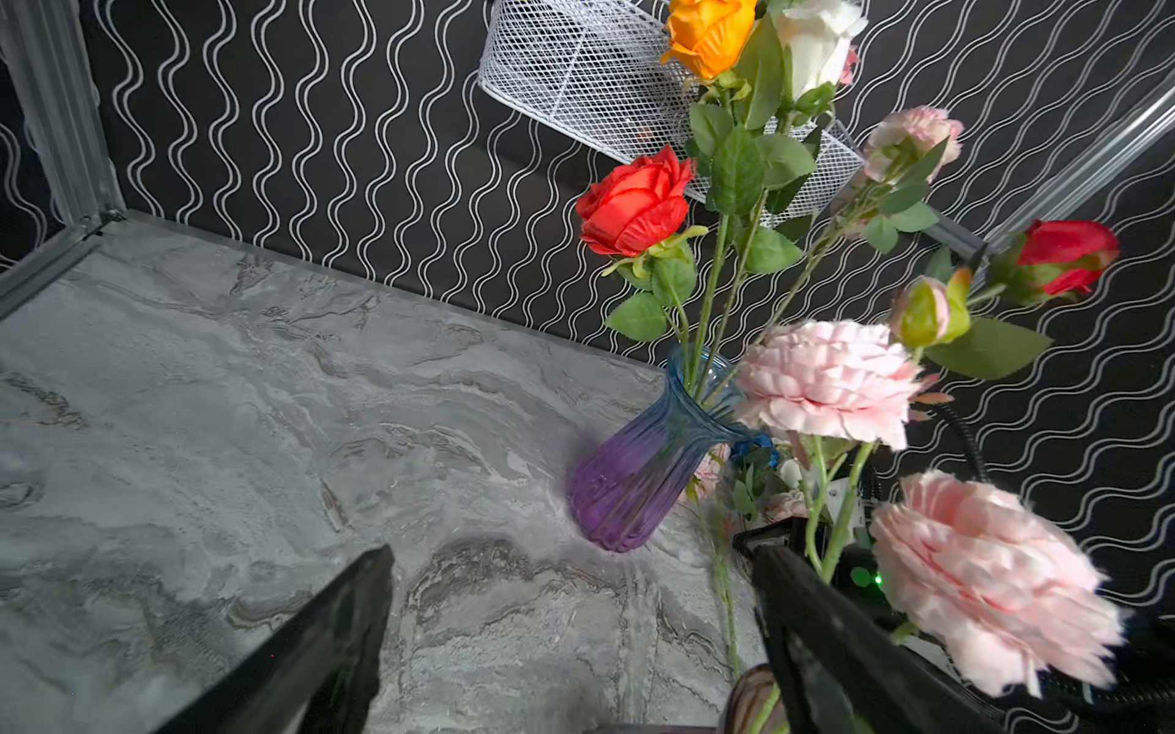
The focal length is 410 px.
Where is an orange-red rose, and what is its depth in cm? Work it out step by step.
Pixel: (634, 207)
Edge pixels: (617, 168), (661, 240)
Span in pixels = √((661 - 617)² + (240 - 168)²) = 84 px
Physical span ≈ 5.2 cm
Depth = focal length × physical span / span in pixels = 410 × 5.2 / 84 = 25.4 cm
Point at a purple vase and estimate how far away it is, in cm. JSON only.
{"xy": [630, 480], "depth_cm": 41.8}
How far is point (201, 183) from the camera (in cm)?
50.8
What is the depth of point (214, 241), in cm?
51.2
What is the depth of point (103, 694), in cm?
24.6
